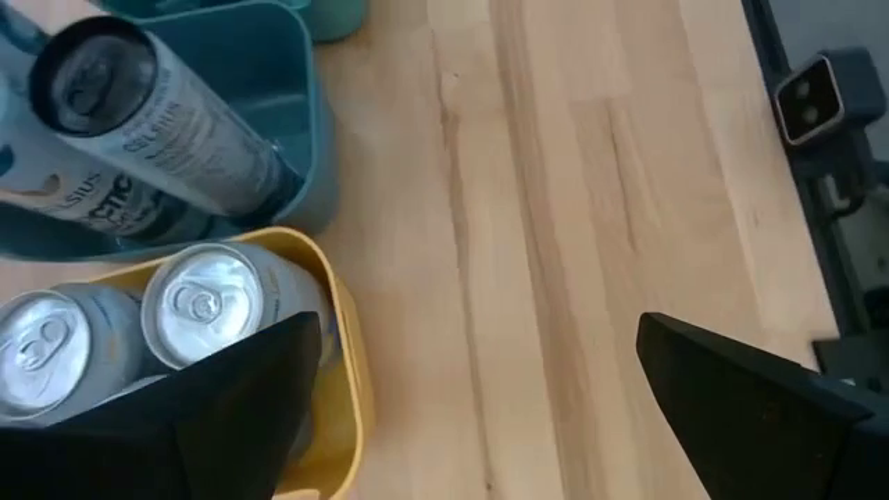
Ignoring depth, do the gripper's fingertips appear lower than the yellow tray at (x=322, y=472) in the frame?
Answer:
No
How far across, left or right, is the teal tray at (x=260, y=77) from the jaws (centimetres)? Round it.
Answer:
Left by 15 centimetres
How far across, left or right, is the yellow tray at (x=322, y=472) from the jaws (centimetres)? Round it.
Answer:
Left by 9 centimetres
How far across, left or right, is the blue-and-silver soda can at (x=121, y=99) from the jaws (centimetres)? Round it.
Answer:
Left by 14 centimetres
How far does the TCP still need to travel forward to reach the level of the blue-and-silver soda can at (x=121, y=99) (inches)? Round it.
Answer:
About 4 inches
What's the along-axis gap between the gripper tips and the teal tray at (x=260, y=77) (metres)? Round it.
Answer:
About 0.25 metres
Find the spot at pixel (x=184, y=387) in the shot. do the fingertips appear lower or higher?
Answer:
Higher
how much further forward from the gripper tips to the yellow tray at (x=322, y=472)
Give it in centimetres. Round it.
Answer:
About 12 centimetres
